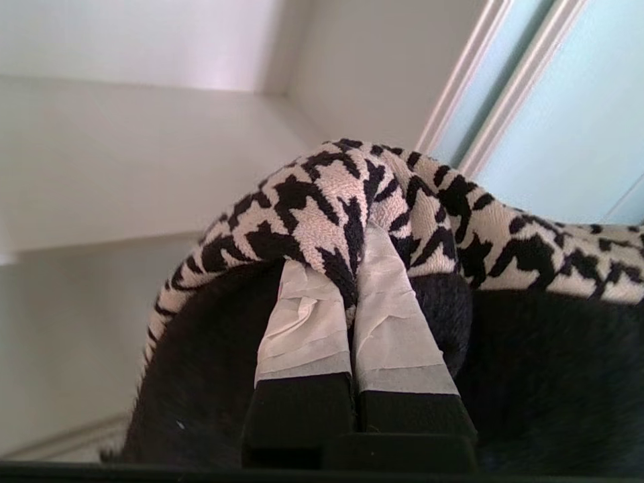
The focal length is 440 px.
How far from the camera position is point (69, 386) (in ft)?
2.794

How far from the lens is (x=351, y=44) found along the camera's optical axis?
84.3 cm

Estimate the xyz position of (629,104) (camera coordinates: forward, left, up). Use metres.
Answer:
(0.779, -0.519, 0.231)

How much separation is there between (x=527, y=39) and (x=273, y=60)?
21.10 inches

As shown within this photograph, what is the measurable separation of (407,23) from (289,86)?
36.7 cm

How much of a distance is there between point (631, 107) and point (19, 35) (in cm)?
105.4

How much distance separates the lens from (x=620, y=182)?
1.057 metres

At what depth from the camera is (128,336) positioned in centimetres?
91.1

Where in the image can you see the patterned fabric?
(323, 207)

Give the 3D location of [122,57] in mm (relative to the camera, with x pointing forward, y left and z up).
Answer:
(814, 376, 347)

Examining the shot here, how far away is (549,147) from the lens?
73.0cm

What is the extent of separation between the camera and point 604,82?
67.9cm

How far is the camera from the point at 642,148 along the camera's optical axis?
3.175 feet

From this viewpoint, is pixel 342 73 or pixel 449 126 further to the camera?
pixel 342 73

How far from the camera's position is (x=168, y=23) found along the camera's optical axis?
0.805 meters

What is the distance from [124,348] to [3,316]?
26.1 cm

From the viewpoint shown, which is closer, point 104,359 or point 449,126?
point 449,126

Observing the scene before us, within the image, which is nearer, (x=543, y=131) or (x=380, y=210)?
(x=380, y=210)
